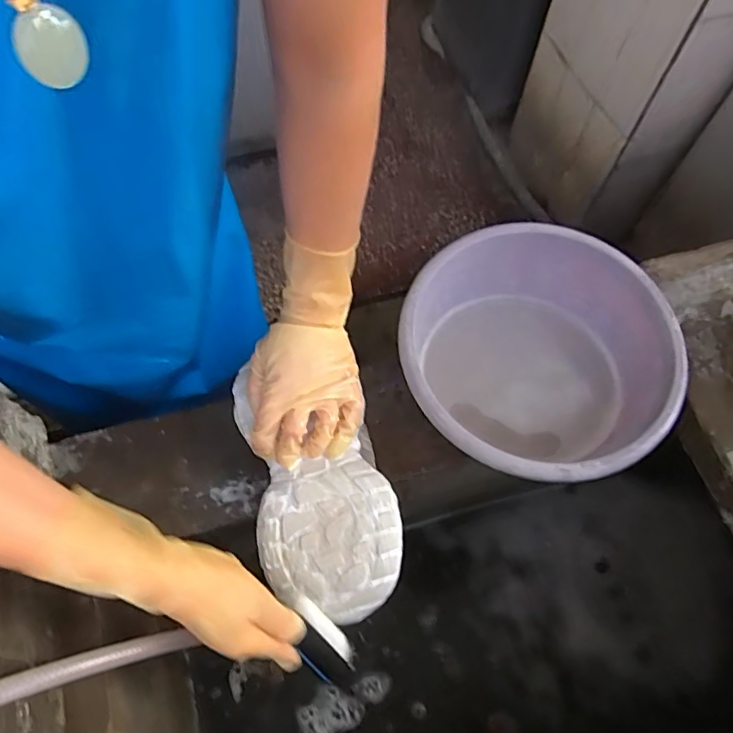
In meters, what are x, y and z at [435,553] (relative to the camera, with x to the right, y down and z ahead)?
(0.101, 0.283, 0.762)

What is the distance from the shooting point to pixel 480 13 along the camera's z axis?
1644 mm

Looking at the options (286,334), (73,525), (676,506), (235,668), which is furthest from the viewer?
(676,506)

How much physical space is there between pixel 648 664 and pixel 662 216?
1.005m

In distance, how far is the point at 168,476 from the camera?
52.1cm

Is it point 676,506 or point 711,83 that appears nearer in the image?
point 676,506

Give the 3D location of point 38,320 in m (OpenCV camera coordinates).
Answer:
(-0.258, -0.034, 0.408)

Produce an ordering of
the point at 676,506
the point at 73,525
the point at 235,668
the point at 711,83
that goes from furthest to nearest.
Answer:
the point at 711,83 → the point at 676,506 → the point at 235,668 → the point at 73,525

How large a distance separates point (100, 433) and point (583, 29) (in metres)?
1.382

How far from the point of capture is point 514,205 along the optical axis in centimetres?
160.6

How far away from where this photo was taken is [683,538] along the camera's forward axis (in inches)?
30.95

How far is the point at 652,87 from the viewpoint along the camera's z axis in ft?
3.928

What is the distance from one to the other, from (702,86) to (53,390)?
1319 mm

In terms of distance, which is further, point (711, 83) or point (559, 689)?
point (711, 83)

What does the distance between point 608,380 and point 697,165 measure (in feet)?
2.998

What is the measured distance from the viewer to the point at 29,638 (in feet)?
1.215

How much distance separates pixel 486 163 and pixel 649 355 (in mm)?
1302

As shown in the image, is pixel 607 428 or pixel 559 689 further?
pixel 559 689

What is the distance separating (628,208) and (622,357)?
3.065ft

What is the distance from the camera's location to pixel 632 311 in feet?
1.853

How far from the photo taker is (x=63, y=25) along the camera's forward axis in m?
0.162

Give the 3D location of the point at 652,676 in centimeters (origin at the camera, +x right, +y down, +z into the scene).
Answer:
(39.4, 43.3, 70.1)

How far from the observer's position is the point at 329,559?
0.453 meters
